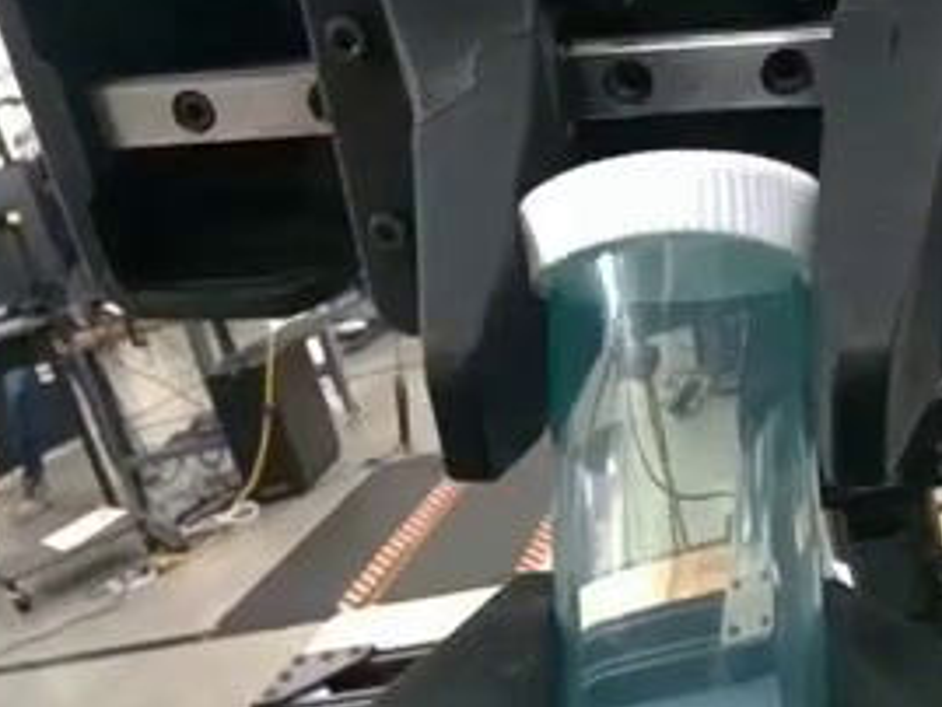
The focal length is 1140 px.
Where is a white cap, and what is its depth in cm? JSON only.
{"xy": [674, 190], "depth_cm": 8.9}
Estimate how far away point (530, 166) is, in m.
0.106
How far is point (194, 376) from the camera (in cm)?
431.7
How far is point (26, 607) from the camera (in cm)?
385.0
